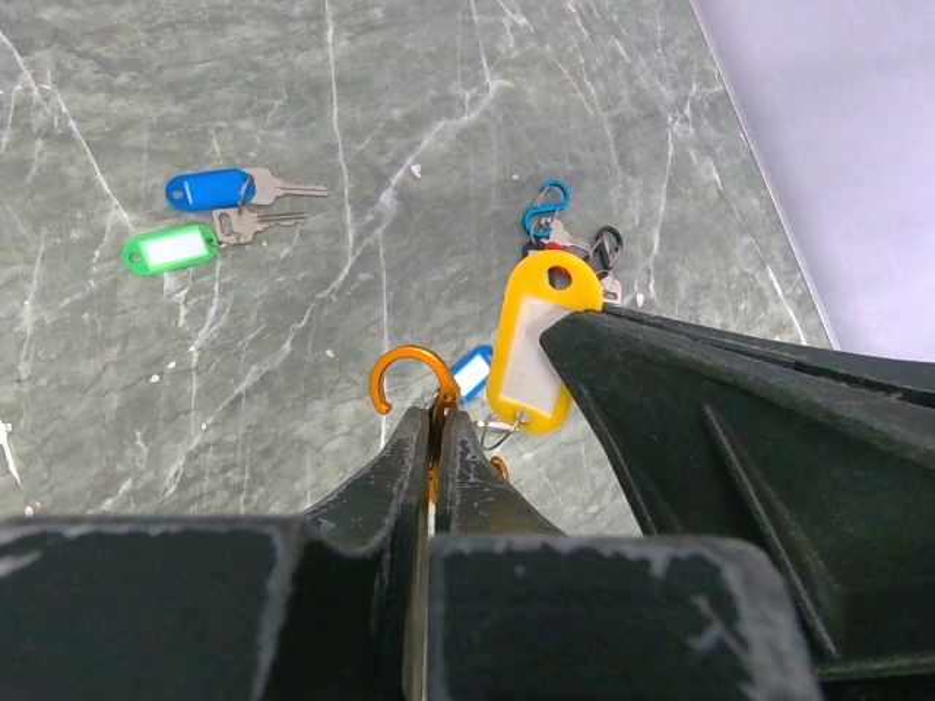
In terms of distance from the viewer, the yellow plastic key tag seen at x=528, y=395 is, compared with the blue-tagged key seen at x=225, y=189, closer.
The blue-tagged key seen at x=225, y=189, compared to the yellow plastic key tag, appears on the left side in the image.
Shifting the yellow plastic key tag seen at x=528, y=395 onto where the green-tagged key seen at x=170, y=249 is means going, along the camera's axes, 7.0in to the left, 2.7in up and 6.8in forward.
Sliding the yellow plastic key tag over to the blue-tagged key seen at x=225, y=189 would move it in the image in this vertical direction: up.
